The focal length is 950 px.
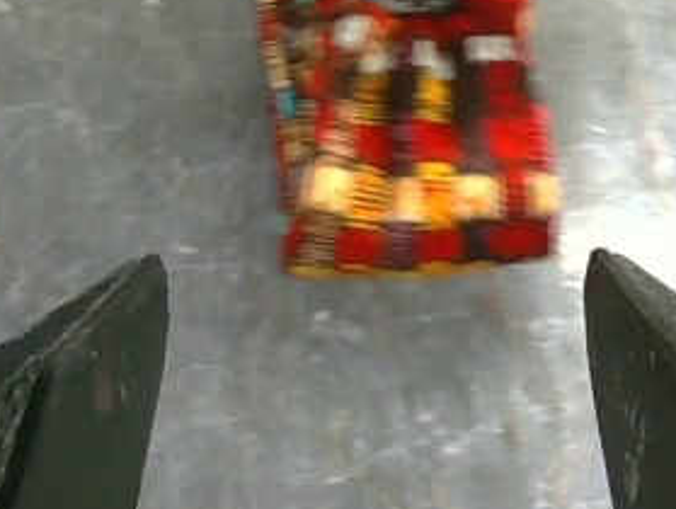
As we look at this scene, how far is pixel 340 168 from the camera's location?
13.0cm

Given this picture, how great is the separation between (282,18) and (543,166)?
0.055m

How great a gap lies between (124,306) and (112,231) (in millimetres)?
54

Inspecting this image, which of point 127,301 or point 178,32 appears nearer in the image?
point 127,301

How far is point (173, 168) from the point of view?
0.568ft

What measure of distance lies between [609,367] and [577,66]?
0.059 metres

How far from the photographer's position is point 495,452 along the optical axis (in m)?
0.188

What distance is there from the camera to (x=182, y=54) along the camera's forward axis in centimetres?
16.7

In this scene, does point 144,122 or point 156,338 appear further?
point 144,122

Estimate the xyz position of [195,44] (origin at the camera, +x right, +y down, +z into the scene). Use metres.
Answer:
(-0.025, -0.037, 0.167)

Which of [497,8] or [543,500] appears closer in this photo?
[497,8]

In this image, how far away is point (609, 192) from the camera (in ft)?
0.567

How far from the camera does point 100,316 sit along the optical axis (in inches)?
4.65

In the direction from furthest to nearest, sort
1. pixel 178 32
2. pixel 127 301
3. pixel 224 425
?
pixel 224 425 → pixel 178 32 → pixel 127 301

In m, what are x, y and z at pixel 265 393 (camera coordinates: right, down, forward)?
(-0.014, 0.026, 0.185)

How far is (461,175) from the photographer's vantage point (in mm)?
130

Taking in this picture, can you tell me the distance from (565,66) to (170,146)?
0.237 ft

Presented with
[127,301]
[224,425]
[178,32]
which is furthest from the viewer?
[224,425]

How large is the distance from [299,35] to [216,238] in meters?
0.043

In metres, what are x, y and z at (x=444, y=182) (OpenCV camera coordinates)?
(0.015, -0.010, 0.130)

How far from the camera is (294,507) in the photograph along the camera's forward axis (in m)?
0.192

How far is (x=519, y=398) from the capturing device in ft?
0.606
